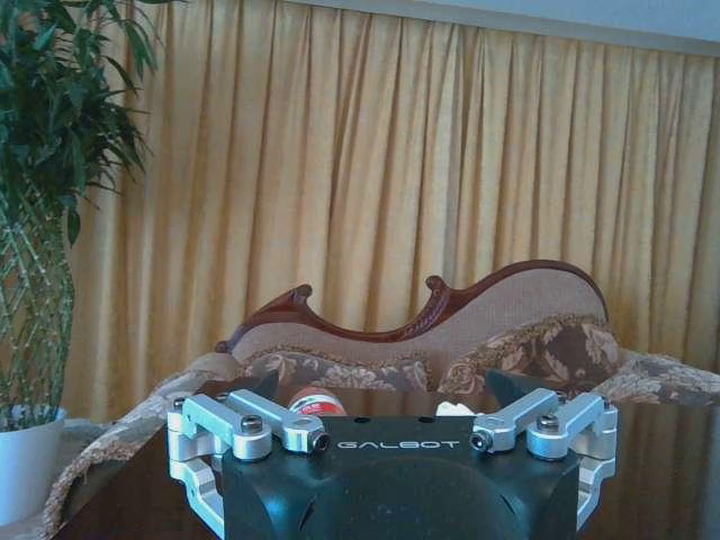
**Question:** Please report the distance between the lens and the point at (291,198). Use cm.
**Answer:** 240.0 centimeters.

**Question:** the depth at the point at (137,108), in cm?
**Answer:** 226.4 centimeters.

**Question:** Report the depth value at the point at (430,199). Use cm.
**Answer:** 243.5 centimeters.

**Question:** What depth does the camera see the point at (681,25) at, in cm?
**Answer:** 217.4 centimeters.

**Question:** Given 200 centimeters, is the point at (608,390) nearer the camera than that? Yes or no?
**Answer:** Yes.

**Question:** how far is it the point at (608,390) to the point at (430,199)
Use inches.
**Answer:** 52.1 inches.

